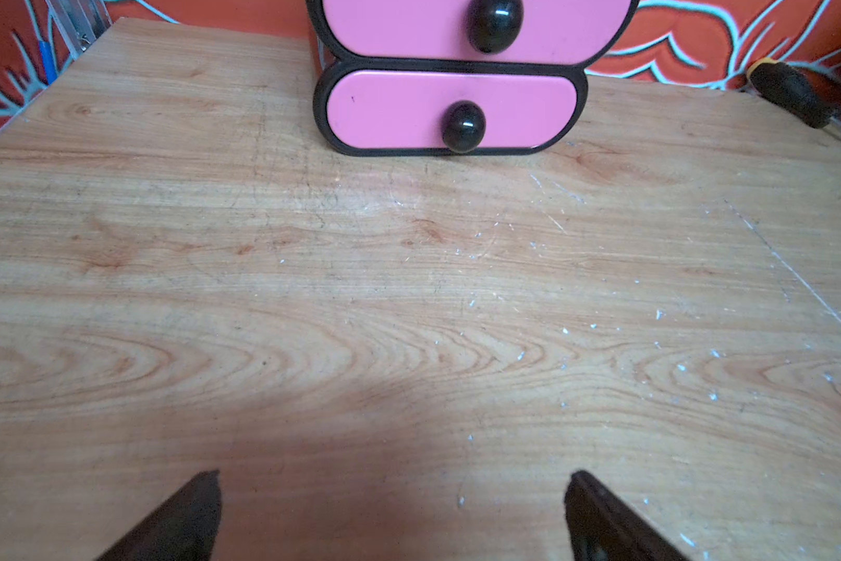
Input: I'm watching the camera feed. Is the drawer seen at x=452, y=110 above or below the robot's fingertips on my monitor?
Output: Above.
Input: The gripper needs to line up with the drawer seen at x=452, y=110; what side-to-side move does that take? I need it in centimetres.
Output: Right 4.4 cm.
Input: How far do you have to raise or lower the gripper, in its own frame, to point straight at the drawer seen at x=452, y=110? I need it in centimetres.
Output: Up 8.2 cm.
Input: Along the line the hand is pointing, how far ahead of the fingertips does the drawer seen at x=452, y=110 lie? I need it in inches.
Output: ~7.9 in.
